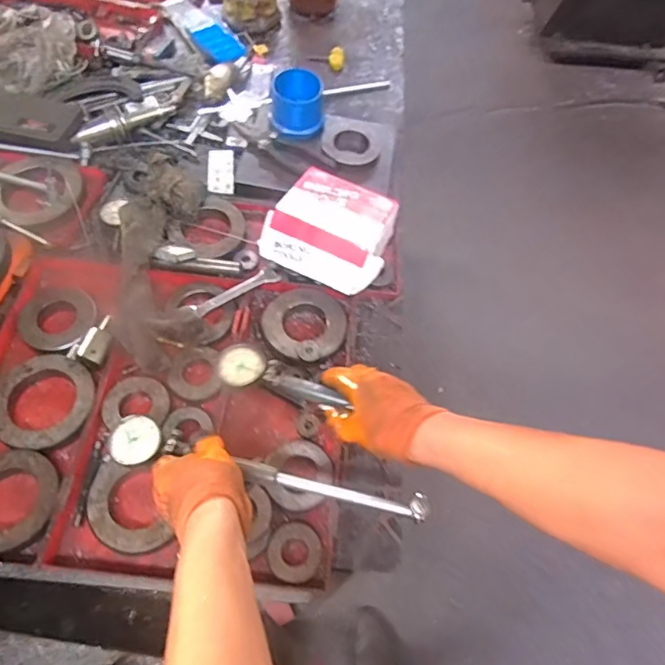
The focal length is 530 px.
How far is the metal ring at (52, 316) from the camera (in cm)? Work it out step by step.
Endpoints: (17, 320), (96, 320)
True size ≈ 10.5 cm
Size in pixels = 96 - 17 = 79 px
Depth = focal length * true size / size in pixels = 530 * 10.5 / 79 = 70.4 cm
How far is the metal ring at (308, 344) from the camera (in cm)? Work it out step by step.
Endpoints: (260, 324), (347, 324)
True size ≈ 12.0 cm
Size in pixels = 347 - 260 = 87 px
Depth = focal length * true size / size in pixels = 530 * 12.0 / 87 = 73.1 cm
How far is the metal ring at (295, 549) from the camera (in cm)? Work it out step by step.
Endpoints: (294, 521), (294, 584)
True size ≈ 7.1 cm
Size in pixels = 584 - 521 = 63 px
Depth = focal length * true size / size in pixels = 530 * 7.1 / 63 = 59.7 cm
